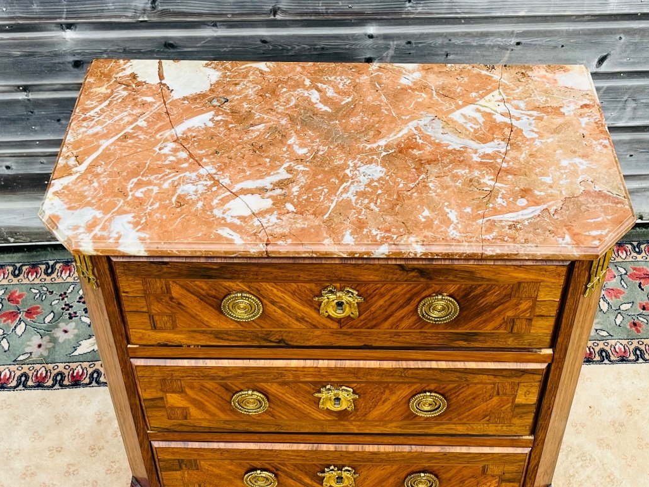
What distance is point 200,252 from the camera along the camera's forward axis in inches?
50.9

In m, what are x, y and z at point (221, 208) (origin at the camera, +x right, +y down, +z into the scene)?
(-0.20, -0.07, 1.36)

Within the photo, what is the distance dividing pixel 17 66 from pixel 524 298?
5.69 feet

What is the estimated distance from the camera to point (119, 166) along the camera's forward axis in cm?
145

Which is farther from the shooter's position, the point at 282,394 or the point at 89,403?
the point at 89,403

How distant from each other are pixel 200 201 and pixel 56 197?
286 millimetres

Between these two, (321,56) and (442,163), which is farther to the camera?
(321,56)

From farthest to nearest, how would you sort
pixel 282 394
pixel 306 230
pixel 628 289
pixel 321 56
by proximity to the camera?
pixel 628 289, pixel 321 56, pixel 282 394, pixel 306 230

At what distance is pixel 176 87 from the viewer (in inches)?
64.7

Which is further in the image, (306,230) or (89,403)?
(89,403)

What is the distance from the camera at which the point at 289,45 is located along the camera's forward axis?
2.13 metres

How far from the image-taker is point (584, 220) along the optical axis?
1.32m

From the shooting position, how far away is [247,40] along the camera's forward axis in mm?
2112

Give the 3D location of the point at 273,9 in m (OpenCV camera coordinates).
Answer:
(-0.15, -0.69, 2.05)

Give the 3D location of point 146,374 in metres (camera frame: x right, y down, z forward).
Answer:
(-0.40, 0.29, 1.54)

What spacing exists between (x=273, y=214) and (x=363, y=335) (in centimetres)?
33

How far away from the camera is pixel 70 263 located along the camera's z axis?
266 cm

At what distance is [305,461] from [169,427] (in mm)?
350

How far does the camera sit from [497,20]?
2.09m

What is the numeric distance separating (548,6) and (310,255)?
1273 millimetres

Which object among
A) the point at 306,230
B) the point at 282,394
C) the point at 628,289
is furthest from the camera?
the point at 628,289

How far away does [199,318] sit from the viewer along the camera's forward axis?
4.72 ft

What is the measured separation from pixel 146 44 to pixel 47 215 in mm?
960
